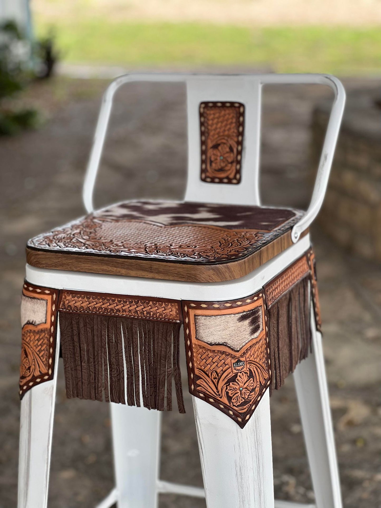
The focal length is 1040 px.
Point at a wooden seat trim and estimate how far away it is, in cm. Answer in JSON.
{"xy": [160, 265], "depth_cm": 123.2}
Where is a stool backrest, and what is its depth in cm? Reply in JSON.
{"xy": [225, 136], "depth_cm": 155.8}
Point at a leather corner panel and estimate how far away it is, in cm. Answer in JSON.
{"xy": [228, 353], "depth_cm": 123.6}
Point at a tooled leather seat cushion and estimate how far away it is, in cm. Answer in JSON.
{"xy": [169, 233], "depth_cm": 134.4}
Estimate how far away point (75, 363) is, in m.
1.316
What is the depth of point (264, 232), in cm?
133.2
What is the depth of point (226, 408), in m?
1.241
